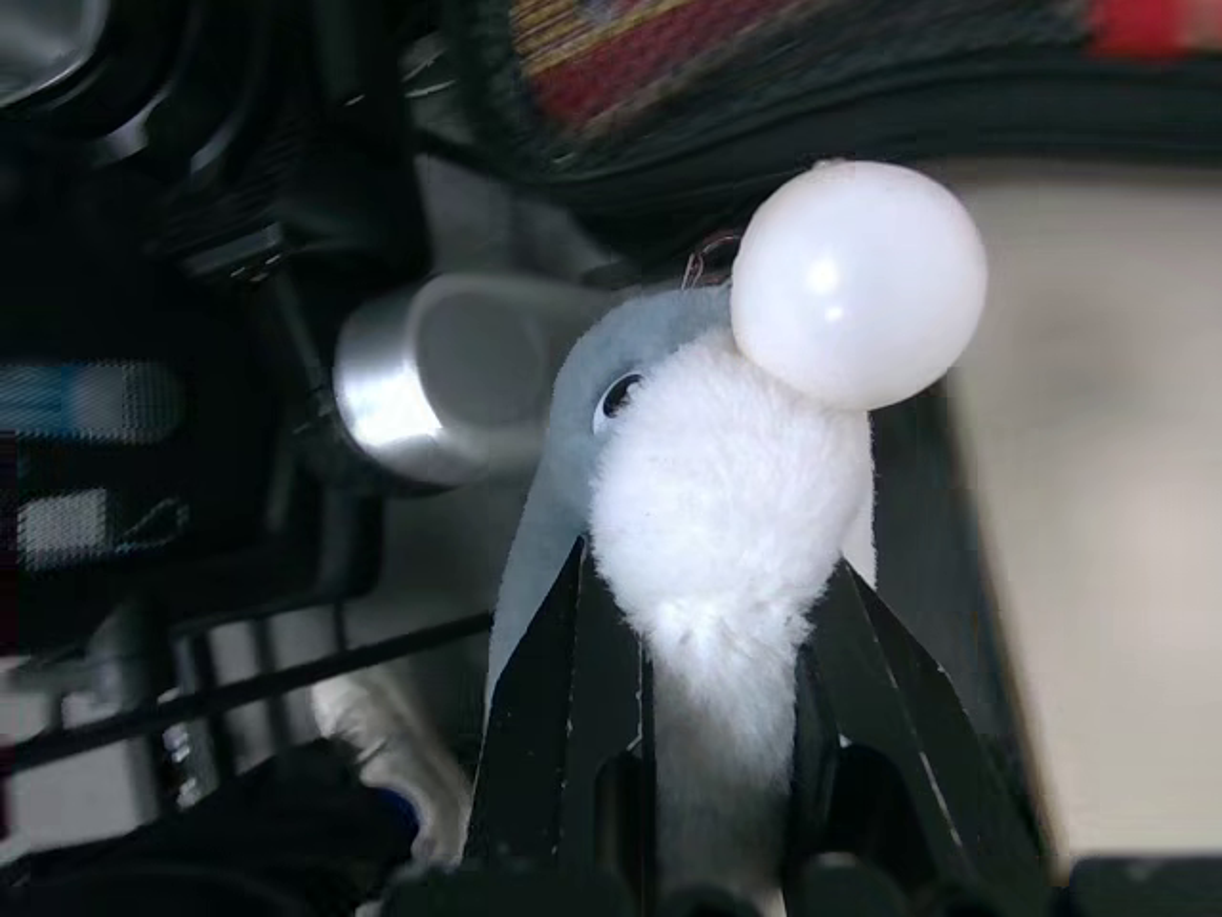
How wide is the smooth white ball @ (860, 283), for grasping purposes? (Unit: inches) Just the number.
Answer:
0.9
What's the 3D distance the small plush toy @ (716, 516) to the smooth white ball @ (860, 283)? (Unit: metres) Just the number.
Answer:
0.023
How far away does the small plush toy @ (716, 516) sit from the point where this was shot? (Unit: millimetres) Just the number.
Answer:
67
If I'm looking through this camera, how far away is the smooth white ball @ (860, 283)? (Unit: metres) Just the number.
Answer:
0.062
